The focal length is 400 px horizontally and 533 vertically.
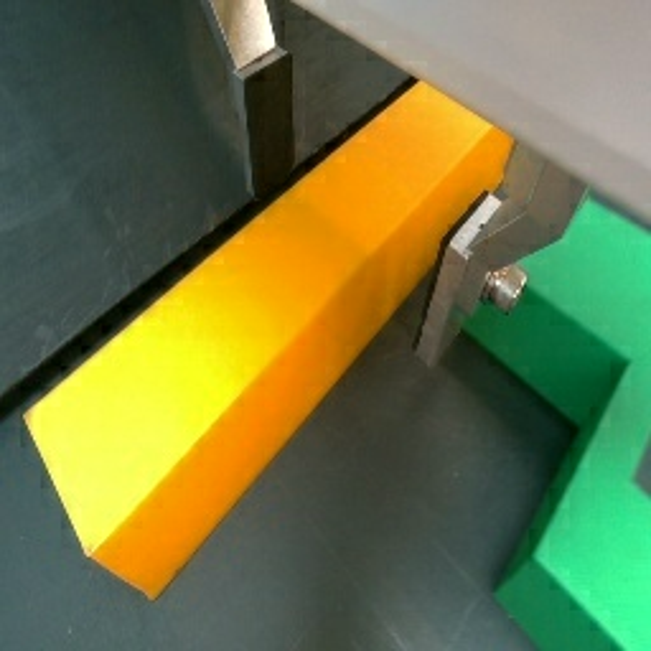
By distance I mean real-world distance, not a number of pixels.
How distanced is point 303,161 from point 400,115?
2.43 inches

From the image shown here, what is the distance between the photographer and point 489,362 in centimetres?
14.7

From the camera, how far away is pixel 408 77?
23.3 centimetres

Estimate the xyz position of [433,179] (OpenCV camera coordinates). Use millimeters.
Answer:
(41, -40, 140)

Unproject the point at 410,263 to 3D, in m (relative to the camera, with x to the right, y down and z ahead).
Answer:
(0.035, -0.019, 0.151)

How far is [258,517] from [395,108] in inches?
5.07

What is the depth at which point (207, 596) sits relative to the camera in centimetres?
11.3

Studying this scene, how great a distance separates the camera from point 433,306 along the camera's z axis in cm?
12.4

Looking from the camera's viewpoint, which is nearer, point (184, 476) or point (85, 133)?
point (184, 476)

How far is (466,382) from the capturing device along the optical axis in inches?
5.64

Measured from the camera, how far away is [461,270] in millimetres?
109

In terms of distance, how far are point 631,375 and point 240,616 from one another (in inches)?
4.68

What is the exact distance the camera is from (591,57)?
52 millimetres

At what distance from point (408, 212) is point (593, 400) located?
73 millimetres

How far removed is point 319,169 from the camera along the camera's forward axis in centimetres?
14.5

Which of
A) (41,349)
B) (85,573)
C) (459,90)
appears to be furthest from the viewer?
(41,349)

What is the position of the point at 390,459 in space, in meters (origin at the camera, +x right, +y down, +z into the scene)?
(0.024, 0.032, 0.131)

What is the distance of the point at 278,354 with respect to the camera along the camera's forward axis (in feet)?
0.35

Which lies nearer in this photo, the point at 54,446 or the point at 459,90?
the point at 459,90

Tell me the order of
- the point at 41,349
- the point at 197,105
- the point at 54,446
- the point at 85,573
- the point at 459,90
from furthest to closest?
the point at 197,105 > the point at 41,349 > the point at 85,573 > the point at 54,446 > the point at 459,90

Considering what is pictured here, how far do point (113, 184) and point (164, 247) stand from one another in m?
0.03

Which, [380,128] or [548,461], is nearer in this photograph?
[548,461]
